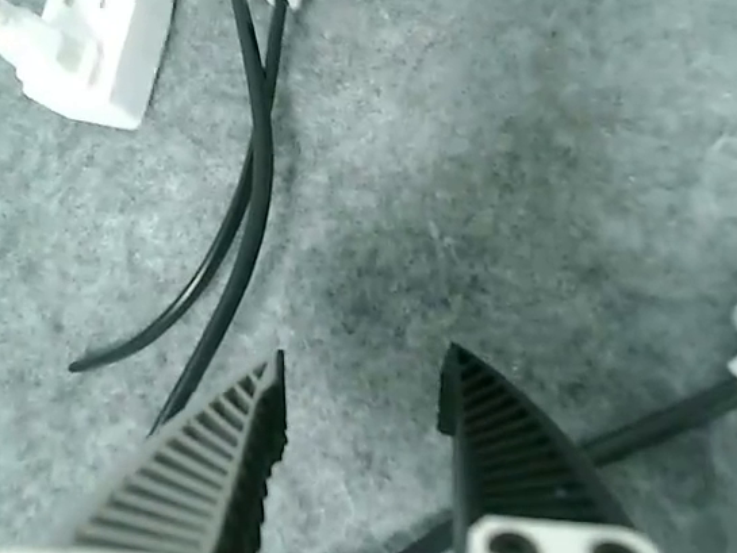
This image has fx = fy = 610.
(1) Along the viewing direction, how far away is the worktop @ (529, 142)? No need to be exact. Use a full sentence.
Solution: The estimated depth of the worktop @ (529, 142) from the camera is 6 in.
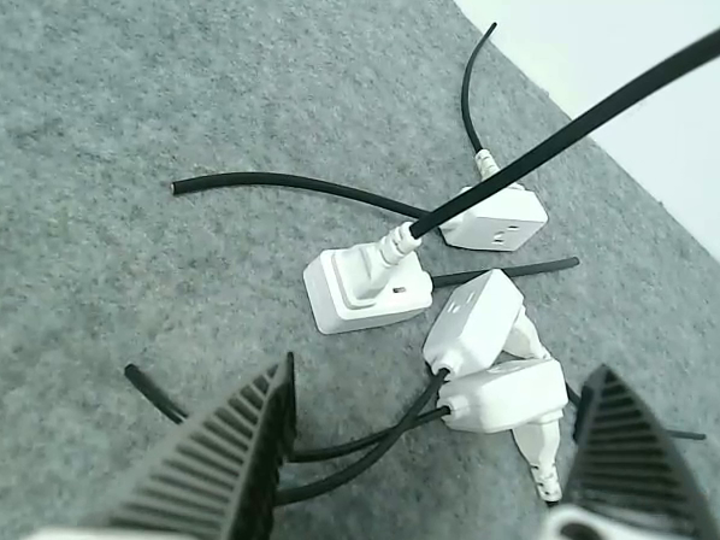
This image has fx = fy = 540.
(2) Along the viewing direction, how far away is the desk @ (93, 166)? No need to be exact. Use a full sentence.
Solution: The estimated depth of the desk @ (93, 166) from the camera is 8 in.
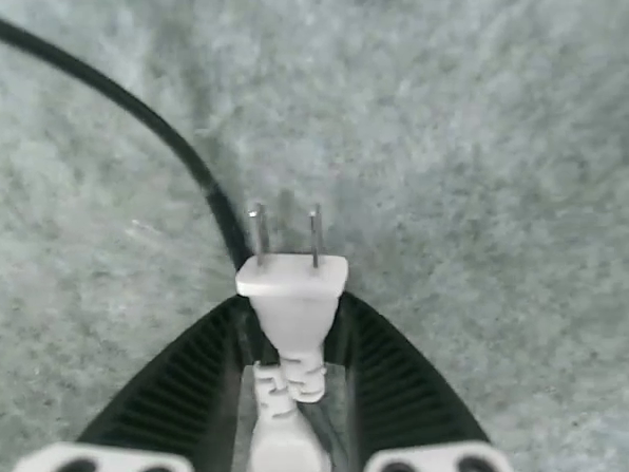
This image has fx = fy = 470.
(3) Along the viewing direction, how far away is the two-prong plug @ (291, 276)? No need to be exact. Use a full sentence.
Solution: The estimated depth of the two-prong plug @ (291, 276) from the camera is 4 in.
